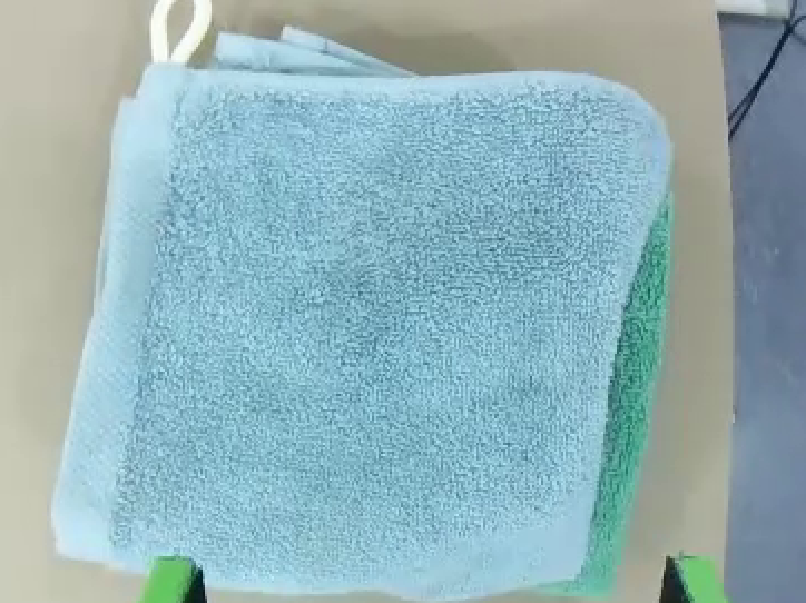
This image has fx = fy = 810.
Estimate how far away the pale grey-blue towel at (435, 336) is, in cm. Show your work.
Real size: about 19.4 cm
Edges: (98, 287), (658, 370)
Size in the image = sqrt((658 - 98)^2 + (370 - 287)^2) = 566 px
Depth = focal length * real size / size in the image = 810 * 19.4 / 566 = 27.8 cm
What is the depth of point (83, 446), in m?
0.246
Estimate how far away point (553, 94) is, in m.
0.239
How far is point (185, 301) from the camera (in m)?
0.249
